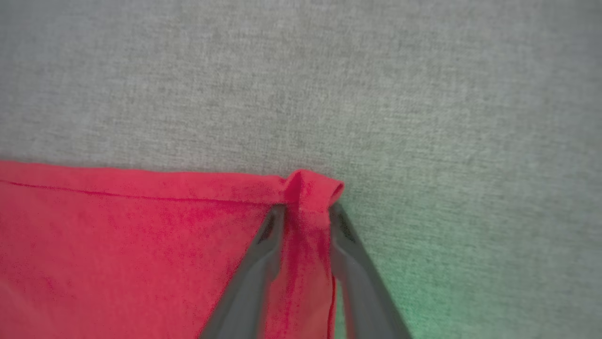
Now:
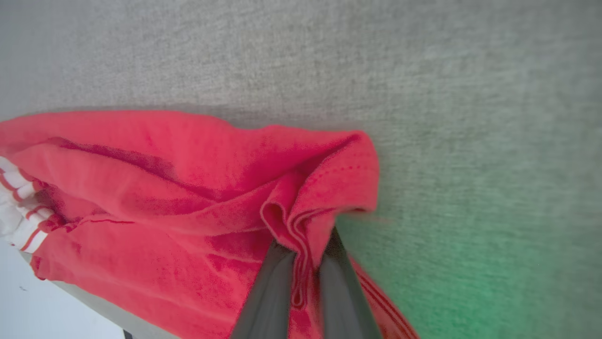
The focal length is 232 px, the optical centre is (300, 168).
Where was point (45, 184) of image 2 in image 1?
out of view
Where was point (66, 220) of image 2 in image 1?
out of view
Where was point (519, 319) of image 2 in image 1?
out of view
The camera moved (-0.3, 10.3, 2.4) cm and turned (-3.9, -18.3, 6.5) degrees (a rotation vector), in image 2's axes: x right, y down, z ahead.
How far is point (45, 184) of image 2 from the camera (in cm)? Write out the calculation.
Match in image 1: out of view, so can't triangulate
Depth ≈ 18.0 cm
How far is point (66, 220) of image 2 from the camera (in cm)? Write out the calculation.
Match in image 1: out of view, so can't triangulate
Depth ≈ 18.3 cm
